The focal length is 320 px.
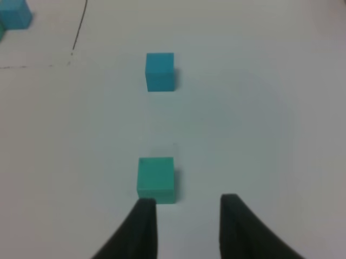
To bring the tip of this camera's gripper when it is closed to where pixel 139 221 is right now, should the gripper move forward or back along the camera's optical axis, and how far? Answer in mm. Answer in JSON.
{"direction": "back", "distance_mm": 23}

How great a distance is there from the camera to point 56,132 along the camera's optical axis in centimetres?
44.4

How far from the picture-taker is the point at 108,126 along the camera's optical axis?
0.45 meters

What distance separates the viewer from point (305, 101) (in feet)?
1.53

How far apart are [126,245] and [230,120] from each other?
37.9cm

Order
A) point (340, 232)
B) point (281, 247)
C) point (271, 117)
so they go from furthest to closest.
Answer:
point (271, 117) > point (340, 232) > point (281, 247)

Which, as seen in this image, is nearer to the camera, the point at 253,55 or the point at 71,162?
the point at 71,162

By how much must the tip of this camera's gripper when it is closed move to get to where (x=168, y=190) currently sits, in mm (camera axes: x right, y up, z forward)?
(-9, -32, 228)

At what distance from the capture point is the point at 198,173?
0.40 meters

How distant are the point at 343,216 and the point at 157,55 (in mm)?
311

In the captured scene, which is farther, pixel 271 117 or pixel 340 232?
pixel 271 117

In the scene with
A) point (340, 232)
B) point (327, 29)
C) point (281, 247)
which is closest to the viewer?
point (281, 247)

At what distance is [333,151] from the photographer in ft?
1.36

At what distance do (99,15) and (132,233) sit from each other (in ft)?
1.93

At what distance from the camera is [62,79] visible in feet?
1.67

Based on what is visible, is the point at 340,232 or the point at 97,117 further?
the point at 97,117

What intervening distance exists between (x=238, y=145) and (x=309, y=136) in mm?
95

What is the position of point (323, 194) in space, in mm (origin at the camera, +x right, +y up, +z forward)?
(175, -72, 379)

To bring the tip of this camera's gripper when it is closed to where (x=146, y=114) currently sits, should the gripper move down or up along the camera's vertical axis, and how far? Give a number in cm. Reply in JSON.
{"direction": "up", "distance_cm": 5.5}

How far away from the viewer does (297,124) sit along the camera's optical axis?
0.44 metres

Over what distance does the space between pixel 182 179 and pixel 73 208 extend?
0.13m

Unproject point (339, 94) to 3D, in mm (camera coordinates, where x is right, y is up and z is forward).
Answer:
(242, 54, 475)

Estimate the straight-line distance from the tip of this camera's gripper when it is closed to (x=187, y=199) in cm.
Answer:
26.3

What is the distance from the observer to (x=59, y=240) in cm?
35.2

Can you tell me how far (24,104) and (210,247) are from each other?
32.8 centimetres

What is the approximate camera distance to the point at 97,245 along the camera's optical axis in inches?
13.71

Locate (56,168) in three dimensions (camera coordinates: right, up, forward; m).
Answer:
(-0.143, -0.046, 0.408)
